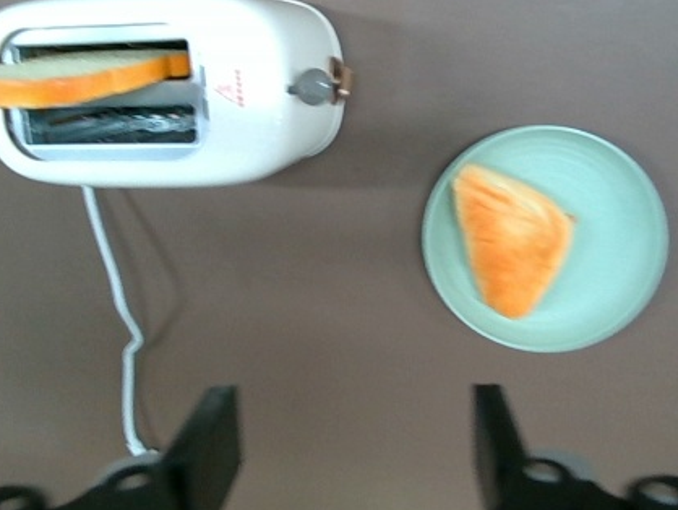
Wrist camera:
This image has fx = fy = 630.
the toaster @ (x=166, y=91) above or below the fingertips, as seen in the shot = above
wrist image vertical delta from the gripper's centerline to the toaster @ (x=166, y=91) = 7.9 centimetres up
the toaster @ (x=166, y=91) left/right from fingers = 14.6 centimetres left
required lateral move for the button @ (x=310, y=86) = left
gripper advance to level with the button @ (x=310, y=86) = 26.7 centimetres
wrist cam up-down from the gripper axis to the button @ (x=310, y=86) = 8.2 centimetres up
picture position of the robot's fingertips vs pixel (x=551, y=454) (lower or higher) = higher
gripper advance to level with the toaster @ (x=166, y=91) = 26.9 centimetres
